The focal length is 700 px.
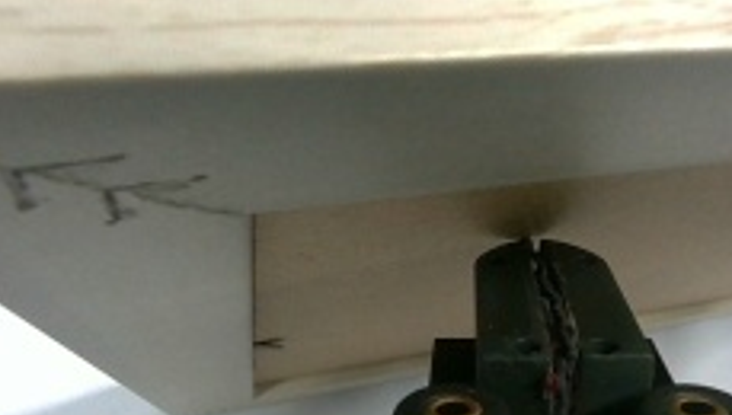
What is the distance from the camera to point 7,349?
9.11 inches

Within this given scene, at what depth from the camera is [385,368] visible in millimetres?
229

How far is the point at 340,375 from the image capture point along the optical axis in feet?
0.741

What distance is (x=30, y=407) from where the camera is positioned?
8.63 inches

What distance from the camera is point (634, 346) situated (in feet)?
0.252

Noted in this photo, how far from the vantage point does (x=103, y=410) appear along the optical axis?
22.0cm

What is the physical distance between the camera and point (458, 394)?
0.243 ft
